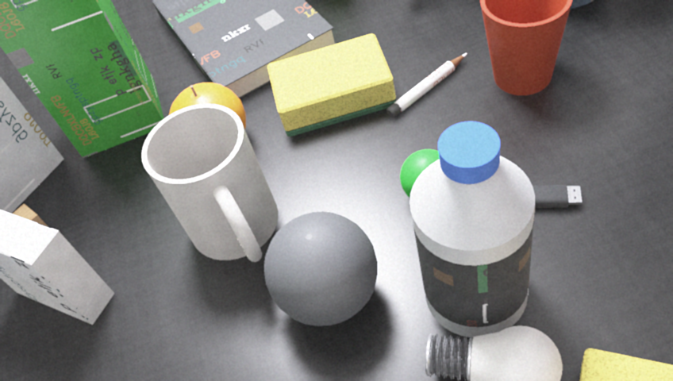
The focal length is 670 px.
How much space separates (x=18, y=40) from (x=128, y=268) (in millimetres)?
187

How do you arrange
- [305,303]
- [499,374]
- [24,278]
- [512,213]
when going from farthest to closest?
[24,278] > [305,303] > [499,374] > [512,213]

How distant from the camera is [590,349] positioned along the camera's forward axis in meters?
0.382

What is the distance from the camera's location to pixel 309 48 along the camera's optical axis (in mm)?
610

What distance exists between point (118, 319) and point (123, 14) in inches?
14.70

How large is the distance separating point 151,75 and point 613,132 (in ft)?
1.338

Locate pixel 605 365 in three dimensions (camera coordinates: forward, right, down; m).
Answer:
(0.375, 0.149, 0.097)

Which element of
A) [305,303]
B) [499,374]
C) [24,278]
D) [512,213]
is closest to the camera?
[512,213]

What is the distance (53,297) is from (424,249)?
266 mm

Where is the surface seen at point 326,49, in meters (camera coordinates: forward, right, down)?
(0.574, -0.008, -0.120)

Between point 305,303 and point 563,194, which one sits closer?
point 305,303

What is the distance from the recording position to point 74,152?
60.1cm

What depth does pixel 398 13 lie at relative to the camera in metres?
0.636

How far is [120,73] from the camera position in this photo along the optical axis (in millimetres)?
544

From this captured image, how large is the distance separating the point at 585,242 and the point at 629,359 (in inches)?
3.86

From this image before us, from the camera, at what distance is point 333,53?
0.569 meters

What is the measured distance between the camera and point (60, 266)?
44.3 centimetres

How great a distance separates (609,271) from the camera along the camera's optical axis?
0.436 meters

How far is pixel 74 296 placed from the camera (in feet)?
1.514

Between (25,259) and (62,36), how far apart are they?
7.06 inches

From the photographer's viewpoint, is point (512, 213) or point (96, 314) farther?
point (96, 314)

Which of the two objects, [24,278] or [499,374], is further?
[24,278]

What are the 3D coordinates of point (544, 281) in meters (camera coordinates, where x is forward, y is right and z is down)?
(0.441, 0.136, 0.059)
